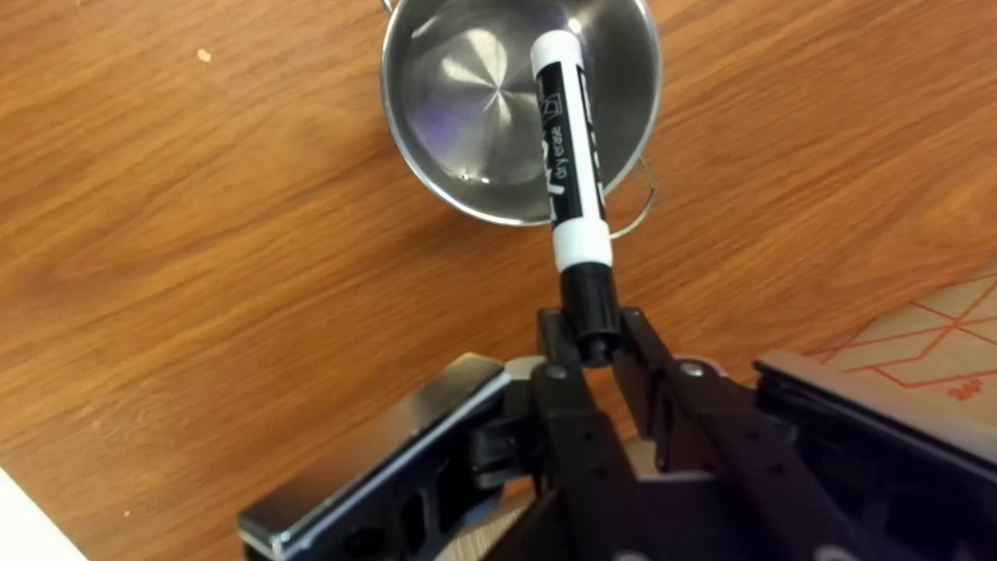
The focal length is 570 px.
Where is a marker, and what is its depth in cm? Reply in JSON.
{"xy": [583, 246], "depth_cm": 16.0}
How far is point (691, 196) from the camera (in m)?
0.276
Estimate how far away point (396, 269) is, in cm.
26.9
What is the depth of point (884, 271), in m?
0.303
